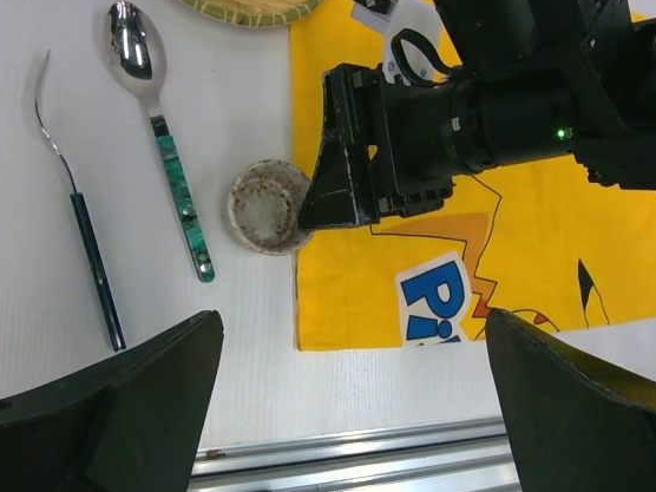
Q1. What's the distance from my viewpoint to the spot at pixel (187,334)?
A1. 12.0cm

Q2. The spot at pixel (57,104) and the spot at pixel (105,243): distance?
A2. 10.5cm

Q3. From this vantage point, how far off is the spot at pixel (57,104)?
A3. 33.8cm

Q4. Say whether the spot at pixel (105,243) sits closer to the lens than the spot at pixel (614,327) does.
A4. yes

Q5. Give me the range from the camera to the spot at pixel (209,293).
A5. 36.1cm

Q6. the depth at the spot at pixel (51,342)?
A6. 32.3cm

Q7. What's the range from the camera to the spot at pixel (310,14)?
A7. 41.0cm

